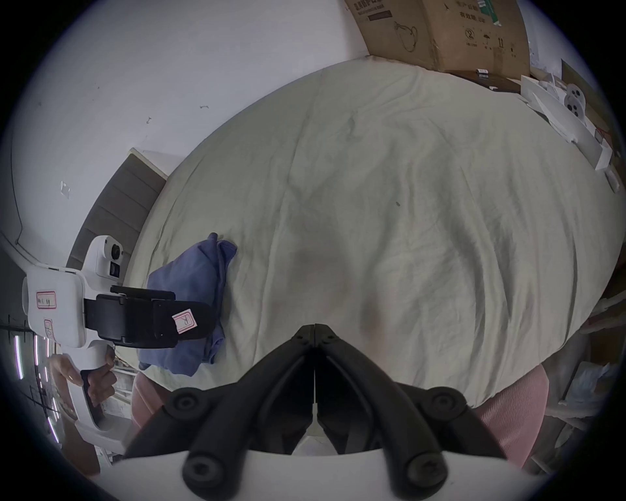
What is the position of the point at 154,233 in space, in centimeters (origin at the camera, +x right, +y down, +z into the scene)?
(-56.6, -6.3, 50.4)

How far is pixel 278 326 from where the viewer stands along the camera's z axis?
0.541 feet

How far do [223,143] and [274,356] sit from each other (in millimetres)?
718

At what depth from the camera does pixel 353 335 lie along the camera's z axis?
0.14 meters

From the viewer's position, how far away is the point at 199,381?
17.2 centimetres

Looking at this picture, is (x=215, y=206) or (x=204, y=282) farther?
(x=215, y=206)

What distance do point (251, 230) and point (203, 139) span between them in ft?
3.63

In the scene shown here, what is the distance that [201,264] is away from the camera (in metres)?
0.20

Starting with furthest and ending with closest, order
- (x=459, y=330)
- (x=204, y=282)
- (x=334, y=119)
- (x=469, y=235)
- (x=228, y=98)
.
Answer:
1. (x=228, y=98)
2. (x=334, y=119)
3. (x=204, y=282)
4. (x=469, y=235)
5. (x=459, y=330)

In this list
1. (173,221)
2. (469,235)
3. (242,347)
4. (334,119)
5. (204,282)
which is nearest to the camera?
(469,235)

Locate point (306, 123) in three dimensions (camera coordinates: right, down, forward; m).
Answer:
(-0.013, -0.261, 0.322)

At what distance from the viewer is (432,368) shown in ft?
0.32

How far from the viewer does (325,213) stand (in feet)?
0.65

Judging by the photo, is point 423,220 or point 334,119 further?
point 334,119

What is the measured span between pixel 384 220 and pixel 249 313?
0.544 feet

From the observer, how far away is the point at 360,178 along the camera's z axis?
197 millimetres

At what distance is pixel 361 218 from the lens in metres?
0.18

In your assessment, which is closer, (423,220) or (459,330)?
(459,330)

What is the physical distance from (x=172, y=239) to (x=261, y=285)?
35.2 cm

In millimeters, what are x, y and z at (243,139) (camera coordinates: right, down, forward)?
(-199, -319, 448)

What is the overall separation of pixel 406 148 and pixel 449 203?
0.315 ft

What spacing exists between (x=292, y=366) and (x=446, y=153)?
0.25 meters

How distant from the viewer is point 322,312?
153 mm
